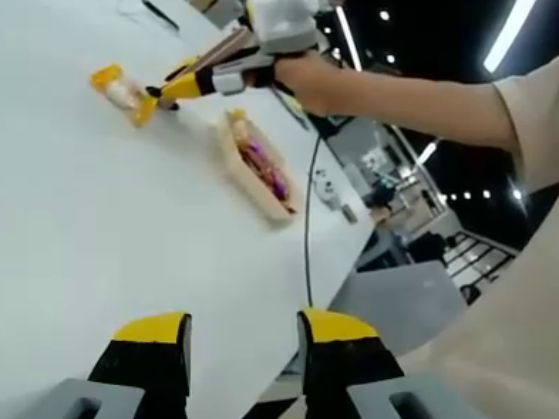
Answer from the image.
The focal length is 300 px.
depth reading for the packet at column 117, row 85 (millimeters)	252
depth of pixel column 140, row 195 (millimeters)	231
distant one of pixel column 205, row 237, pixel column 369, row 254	pixel column 369, row 254
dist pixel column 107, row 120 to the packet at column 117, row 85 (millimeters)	45
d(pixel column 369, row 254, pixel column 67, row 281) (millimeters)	3532
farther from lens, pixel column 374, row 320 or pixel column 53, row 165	pixel column 374, row 320
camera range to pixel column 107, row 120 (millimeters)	237
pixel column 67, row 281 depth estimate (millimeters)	136
